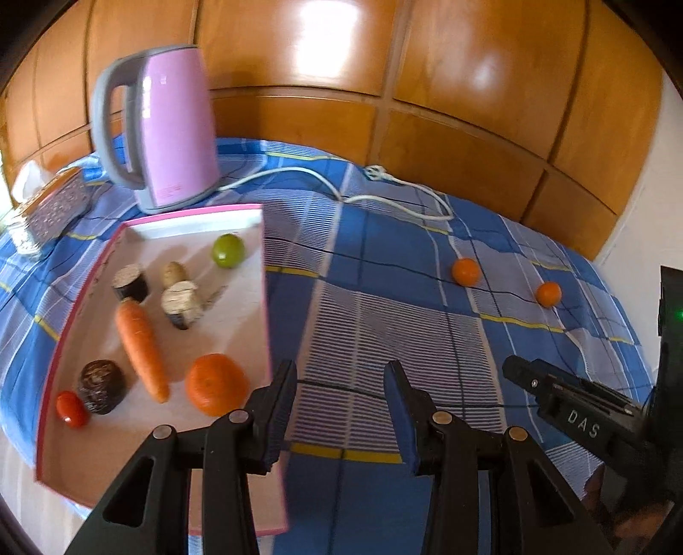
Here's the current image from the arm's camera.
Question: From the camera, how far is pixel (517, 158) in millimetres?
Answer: The depth at pixel (517, 158) is 395 millimeters.

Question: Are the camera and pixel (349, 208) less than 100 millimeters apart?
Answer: No.

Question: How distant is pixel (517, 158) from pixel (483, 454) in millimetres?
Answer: The estimated distance from pixel (517, 158) to pixel (483, 454) is 577 millimeters.

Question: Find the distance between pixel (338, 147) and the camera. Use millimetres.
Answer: The range from the camera to pixel (338, 147) is 438 millimeters.

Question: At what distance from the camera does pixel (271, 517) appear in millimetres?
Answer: Relative to the camera, pixel (271, 517) sits at a depth of 106 millimeters.

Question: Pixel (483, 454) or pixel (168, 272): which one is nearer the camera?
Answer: Looking at pixel (483, 454) and pixel (168, 272), what sits nearer the lens is pixel (483, 454).

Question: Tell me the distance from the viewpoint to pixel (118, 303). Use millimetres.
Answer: The camera sees pixel (118, 303) at a depth of 185 millimeters.

